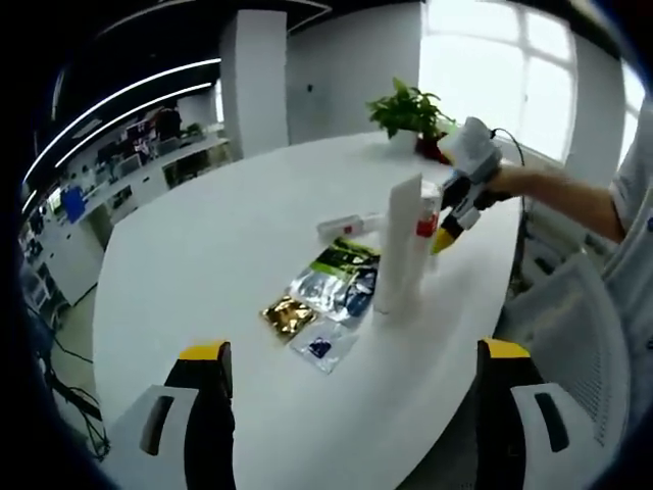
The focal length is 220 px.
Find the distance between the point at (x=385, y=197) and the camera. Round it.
I'd say 0.56m.
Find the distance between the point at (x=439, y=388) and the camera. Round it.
I'd say 0.20m.
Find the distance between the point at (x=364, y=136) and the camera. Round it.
I'd say 1.34m.
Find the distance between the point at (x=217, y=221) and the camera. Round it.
I'd say 0.47m.
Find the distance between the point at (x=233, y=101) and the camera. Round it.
I'd say 1.84m.
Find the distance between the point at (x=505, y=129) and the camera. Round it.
I'd say 1.43m.
